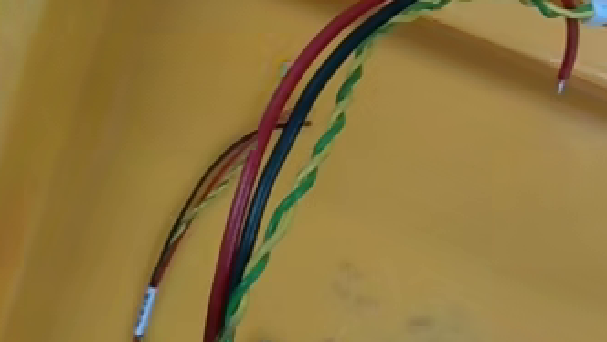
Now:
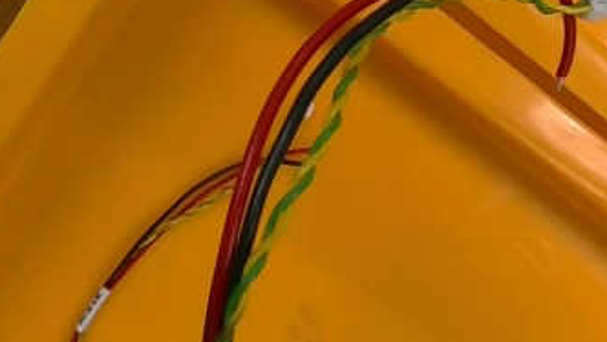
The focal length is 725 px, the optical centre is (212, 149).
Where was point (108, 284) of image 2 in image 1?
[153, 283]
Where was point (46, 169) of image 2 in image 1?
[69, 186]
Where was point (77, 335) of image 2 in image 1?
[137, 338]
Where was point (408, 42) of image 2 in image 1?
out of view
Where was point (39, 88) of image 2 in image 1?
[15, 106]
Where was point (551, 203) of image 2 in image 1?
[571, 100]
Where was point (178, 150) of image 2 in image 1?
[183, 139]
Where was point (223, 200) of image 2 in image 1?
[239, 176]
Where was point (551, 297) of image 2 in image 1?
[600, 197]
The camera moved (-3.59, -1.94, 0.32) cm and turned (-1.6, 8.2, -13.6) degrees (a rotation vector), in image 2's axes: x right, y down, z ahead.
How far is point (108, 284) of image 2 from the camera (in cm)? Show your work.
In image 1: (153, 283)
Lens distortion: small
With the camera's turn undone = (153, 283) rotated by (1.6, -8.2, 13.6) degrees = (20, 235)
Parallax in x = 20 − 108 = -88 px
Pixels from centre = 20 − 212 = -192 px
Depth = (focal length × move right − pixels from centre × move ahead) / parallax = (725 × (-3.59) − (-192) × 0.32) / (-88) = (-2602.75 − (-61.44)) / (-88) = -2541.31 / (-88) = 28.9 cm
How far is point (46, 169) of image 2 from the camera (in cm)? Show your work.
In image 1: (69, 186)
Lens distortion: small
With the camera's turn undone = (69, 186) rotated by (1.6, -8.2, 13.6) degrees = (-44, 118)
Parallax in x = -44 − 46 = -90 px
Pixels from centre = -44 − 212 = -256 px
Depth = (focal length × move right − pixels from centre × move ahead) / parallax = (725 × (-3.59) − (-256) × 0.32) / (-90) = (-2602.75 − (-81.92)) / (-90) = -2520.83 / (-90) = 28.0 cm
